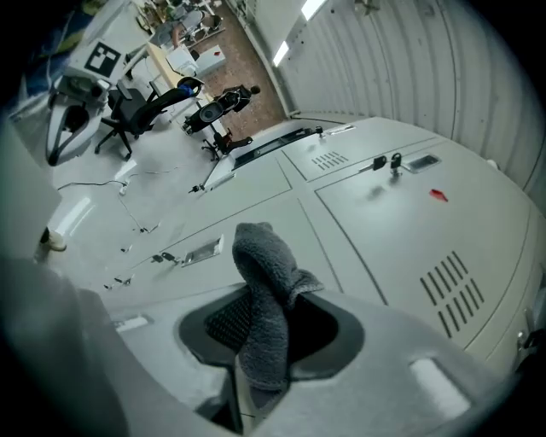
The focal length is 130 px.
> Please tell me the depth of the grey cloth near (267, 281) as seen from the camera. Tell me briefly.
Estimated at 87 mm.
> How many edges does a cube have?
A cube has twelve edges.
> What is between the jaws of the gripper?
A dark grey piece of fabric.
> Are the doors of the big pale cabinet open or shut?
They are shut.
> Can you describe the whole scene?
A wide-angle camera looks past a gripper at pale metal cabinets with slotted vents in a workshop or lab. Office chairs, a desk and other equipment stand on the floor in the upper left. A corrugated pale wall runs along the upper right.
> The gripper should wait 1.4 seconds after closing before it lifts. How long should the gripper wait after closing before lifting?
1.4 seconds
